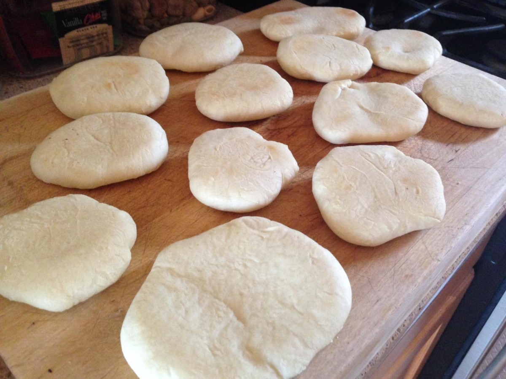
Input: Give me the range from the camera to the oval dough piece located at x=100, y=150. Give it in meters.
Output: approximately 0.507m
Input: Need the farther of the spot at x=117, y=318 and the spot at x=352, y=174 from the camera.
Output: the spot at x=352, y=174
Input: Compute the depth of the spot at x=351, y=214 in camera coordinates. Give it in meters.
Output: approximately 0.479m
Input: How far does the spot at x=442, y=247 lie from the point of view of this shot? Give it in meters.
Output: approximately 0.476m
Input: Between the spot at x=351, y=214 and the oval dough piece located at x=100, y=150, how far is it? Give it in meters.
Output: approximately 0.220m
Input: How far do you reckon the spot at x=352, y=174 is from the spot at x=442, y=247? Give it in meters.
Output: approximately 0.095m
